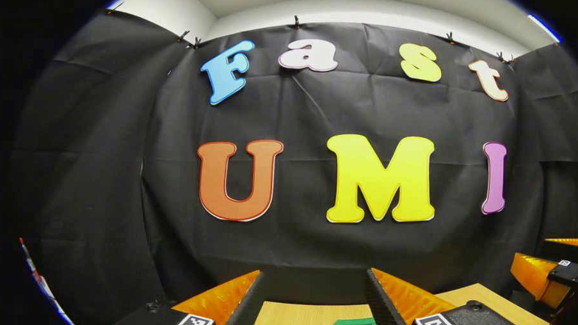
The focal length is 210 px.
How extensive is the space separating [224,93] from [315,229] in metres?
0.658

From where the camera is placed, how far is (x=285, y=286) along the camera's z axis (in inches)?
21.20

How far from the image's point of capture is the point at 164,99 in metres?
0.746

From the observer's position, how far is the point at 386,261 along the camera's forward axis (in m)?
0.498

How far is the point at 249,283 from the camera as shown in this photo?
0.381 feet

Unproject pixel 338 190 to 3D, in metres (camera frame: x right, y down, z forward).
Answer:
(0.144, 0.090, 0.572)

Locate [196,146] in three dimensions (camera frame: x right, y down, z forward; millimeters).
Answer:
(-343, -77, 700)

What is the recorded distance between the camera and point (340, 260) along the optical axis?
526 mm

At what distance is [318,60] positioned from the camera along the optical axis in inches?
27.61

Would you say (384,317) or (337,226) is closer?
(384,317)

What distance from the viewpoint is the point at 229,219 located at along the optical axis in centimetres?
61.2

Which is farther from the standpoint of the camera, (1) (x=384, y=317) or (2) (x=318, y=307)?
(2) (x=318, y=307)

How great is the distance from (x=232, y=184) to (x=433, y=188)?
25.53 inches

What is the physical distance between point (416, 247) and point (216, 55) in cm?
121.1

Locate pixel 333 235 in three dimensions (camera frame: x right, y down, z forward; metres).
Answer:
(0.127, 0.241, 0.546)

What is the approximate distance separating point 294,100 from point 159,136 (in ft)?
1.774

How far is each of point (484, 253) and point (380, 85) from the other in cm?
82.2

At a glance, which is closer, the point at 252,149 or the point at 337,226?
the point at 337,226

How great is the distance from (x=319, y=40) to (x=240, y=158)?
2.123ft

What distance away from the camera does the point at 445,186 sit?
0.508 metres

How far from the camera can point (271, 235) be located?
0.579 metres
